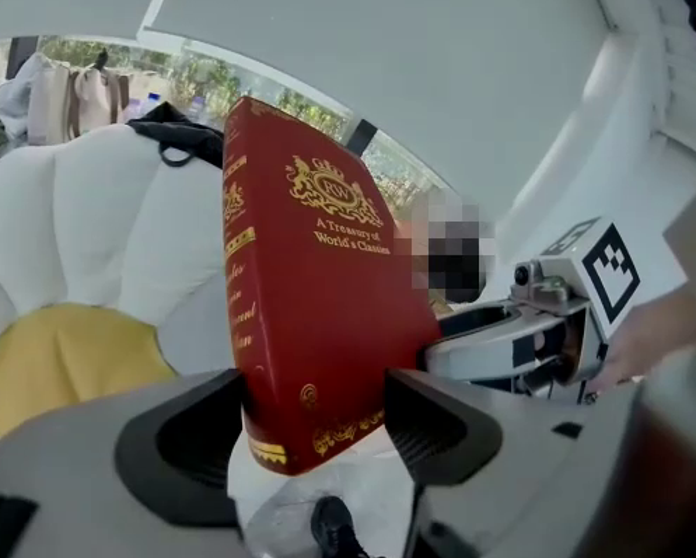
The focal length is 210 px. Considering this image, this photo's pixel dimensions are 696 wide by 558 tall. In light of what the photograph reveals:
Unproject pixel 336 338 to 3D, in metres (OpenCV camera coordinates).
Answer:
(-0.005, 0.028, 0.097)

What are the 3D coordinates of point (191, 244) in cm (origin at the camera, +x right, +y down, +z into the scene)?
(-28.6, -6.3, 32.1)

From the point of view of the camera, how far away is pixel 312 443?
73mm

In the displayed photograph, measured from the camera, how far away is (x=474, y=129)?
27.82 inches

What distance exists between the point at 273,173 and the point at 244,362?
9.2 centimetres

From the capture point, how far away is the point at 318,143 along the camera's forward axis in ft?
0.41

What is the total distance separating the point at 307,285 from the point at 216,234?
0.34 metres

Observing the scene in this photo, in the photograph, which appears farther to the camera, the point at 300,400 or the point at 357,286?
the point at 357,286

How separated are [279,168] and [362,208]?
0.06 m

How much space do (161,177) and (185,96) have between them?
872mm

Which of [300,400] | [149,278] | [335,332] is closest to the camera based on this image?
[300,400]

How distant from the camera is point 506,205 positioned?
1.02m

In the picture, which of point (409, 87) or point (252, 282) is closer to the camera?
point (252, 282)

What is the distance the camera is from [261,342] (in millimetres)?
75

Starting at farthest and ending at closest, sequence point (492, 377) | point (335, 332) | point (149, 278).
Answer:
1. point (149, 278)
2. point (492, 377)
3. point (335, 332)

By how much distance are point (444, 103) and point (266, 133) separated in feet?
2.83

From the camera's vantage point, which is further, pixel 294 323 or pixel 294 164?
pixel 294 164

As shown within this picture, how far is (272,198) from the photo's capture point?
94 millimetres

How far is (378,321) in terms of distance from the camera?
116 millimetres

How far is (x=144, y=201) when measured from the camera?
0.27 m

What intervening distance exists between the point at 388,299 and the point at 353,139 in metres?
0.77

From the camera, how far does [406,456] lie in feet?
0.24

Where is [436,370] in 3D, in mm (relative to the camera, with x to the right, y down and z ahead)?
(60, 61, 134)
